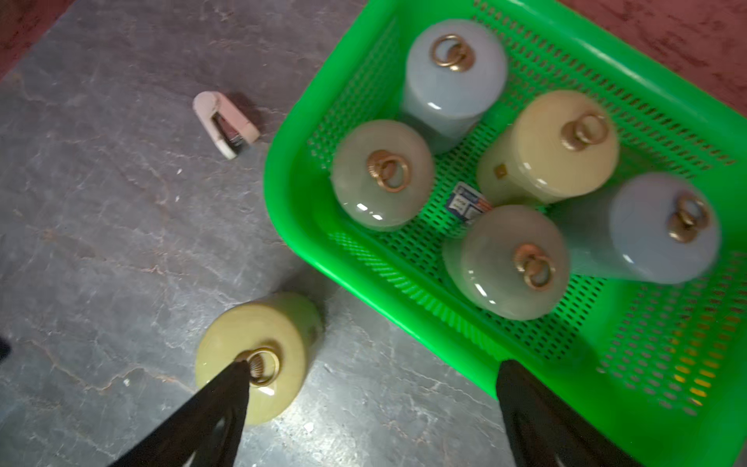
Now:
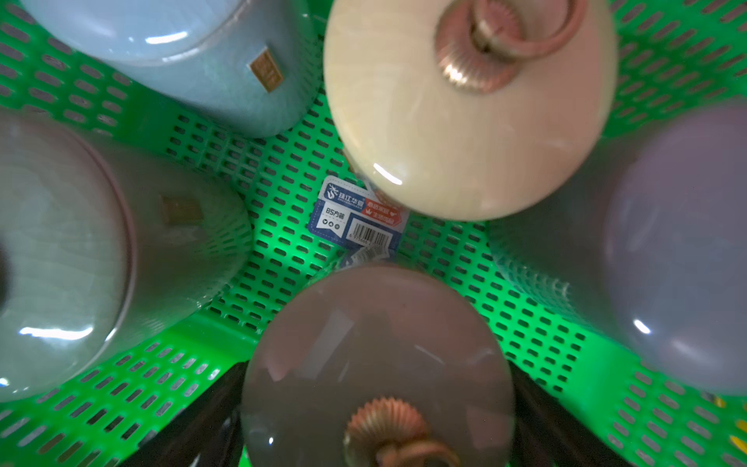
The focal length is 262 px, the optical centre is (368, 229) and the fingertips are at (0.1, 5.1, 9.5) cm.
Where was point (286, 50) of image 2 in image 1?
[478, 122]
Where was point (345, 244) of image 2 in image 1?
[463, 219]
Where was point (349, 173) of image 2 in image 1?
[471, 182]
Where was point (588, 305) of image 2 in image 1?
[601, 254]
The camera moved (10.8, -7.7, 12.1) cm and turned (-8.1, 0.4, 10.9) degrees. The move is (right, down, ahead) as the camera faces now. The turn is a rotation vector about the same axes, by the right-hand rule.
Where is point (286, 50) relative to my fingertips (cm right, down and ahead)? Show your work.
In image 1: (478, 122)
Lens distortion: small
With the camera's turn undone = (478, 122) rotated by (8.1, -0.4, -10.9) degrees = (457, 56)
Shift in x = 457 − 286 = 171 px
Pixels from centre = 457 − 368 = 89 px
Depth = (focal length × move right − pixels from centre × move ahead) ÷ shift = (262 × 10.8 − 89 × 12.1) ÷ 171 = (2829.6 − 1076.9) ÷ 171 = 1752.7 ÷ 171 = 10.2 cm
Right of the camera ≈ -3.2 cm
Down from the camera ≈ -6.5 cm
From the fingertips = (right, down, depth) − fingertips = (-3.2, -6.5, 10.2) − (0.1, 5.1, 9.5) = (-3.3, -11.6, 0.7) cm
Is that point where the fingertips would close? no
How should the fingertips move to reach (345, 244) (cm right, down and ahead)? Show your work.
In image 1: (463, 219)
Lens distortion: small
With the camera's turn undone = (463, 219) rotated by (8.1, -0.4, -10.9) degrees = (456, 164)
Shift in x = 456 − 345 = 111 px
Pixels from centre = 456 − 368 = 88 px
Depth = (focal length × move right − pixels from centre × move ahead) ÷ shift = (262 × 10.8 − 88 × 12.1) ÷ 111 = (2829.6 − 1064.8) ÷ 111 = 1764.8 ÷ 111 = 15.9 cm
Right of the camera = (x − centre x) × depth ÷ focal length = (345 − 368) × 15.9 ÷ 262 = -1.4 cm
Down from the camera = (y − centre y) × depth ÷ focal length = (244 − 229) × 15.9 ÷ 262 = 0.9 cm
From the fingertips = (right, down, depth) − fingertips = (-1.4, 0.9, 15.9) − (0.1, 5.1, 9.5) = (-1.5, -4.2, 6.4) cm
Is that point where the fingertips would close? no
